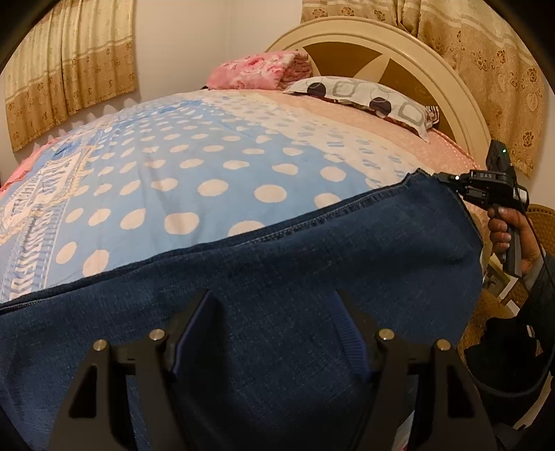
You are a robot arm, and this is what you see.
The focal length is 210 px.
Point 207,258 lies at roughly 138 millimetres from the camera.
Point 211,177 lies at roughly 222 millimetres from the camera.
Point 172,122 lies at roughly 425 millimetres from the camera.
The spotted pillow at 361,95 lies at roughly 600 millimetres from the camera.
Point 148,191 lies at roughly 202 millimetres from the camera.
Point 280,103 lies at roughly 588 millimetres from the camera.
